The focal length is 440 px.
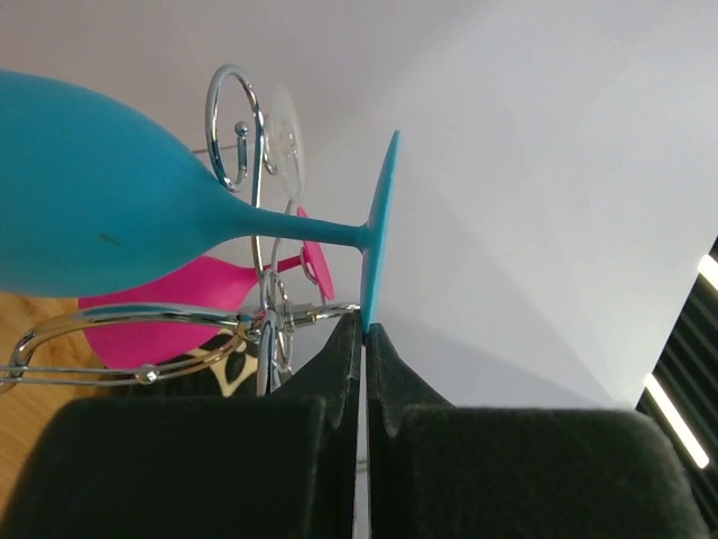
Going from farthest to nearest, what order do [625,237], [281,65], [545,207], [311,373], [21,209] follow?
[625,237]
[545,207]
[281,65]
[21,209]
[311,373]

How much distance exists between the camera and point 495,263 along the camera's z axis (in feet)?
2.24

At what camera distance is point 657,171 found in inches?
23.13

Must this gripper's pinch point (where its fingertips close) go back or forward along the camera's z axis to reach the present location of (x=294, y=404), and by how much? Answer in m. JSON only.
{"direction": "back", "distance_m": 0.113}

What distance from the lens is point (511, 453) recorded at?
0.105 feet

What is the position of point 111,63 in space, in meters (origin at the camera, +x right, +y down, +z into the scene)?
(-0.263, -0.217, 0.447)

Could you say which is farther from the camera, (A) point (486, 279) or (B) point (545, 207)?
(A) point (486, 279)

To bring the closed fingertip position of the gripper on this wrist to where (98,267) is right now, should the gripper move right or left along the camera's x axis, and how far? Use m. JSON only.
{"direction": "left", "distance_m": 0.086}

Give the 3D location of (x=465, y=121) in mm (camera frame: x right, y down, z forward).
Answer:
(118, -181, 521)

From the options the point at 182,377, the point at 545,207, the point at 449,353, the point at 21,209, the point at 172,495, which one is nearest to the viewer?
the point at 172,495

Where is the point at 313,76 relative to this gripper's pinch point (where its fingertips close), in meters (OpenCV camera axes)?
(-0.057, -0.233, 0.327)

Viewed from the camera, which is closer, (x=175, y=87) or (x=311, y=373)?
(x=311, y=373)

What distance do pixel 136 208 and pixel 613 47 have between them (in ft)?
1.74

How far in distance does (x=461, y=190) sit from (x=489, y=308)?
25.3 centimetres

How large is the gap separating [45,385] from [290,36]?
1.503 ft

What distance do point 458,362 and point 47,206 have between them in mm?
799

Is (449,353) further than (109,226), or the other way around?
(449,353)

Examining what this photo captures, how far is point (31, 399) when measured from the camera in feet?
1.48

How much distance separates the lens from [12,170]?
123 millimetres

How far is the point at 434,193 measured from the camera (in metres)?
0.59

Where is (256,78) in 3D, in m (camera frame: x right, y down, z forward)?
(-0.119, -0.212, 0.472)

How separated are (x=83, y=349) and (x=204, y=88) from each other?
352mm

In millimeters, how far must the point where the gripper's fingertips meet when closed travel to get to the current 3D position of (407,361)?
710

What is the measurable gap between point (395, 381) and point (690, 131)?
647 millimetres

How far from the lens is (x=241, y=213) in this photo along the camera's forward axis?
0.15 m

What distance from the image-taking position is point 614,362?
2.948ft

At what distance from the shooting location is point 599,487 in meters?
0.03
